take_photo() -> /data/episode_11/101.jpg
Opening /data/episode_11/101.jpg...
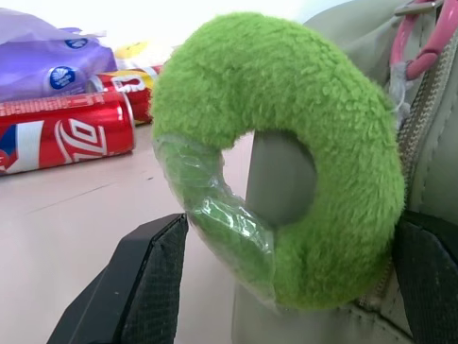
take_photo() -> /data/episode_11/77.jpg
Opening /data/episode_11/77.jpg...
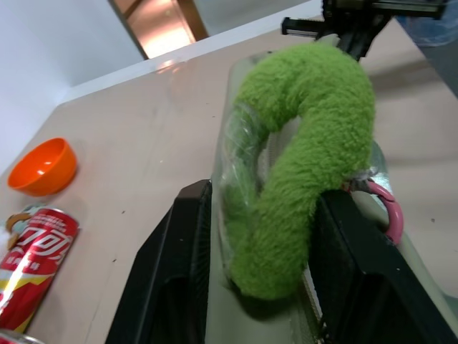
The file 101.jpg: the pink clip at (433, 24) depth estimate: 3.5 inches.
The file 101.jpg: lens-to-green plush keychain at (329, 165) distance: 3.5 inches.
